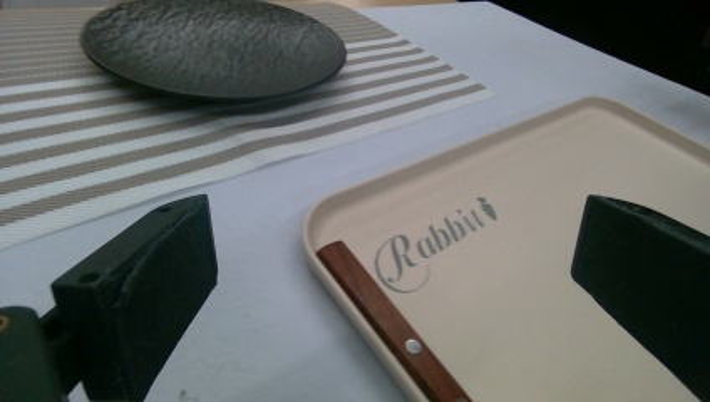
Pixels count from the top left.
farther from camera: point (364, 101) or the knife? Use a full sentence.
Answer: Depth comparison of point (364, 101) and the knife: the farther is point (364, 101).
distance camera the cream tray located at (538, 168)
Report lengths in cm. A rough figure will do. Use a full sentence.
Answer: From the viewpoint of this photo, the cream tray located at (538, 168) is 28 centimetres away.
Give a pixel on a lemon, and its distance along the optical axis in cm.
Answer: I can't find the lemon in this picture.
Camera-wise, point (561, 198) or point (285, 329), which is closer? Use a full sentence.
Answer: Of point (561, 198) and point (285, 329), the one in front from the camera's view is point (285, 329).
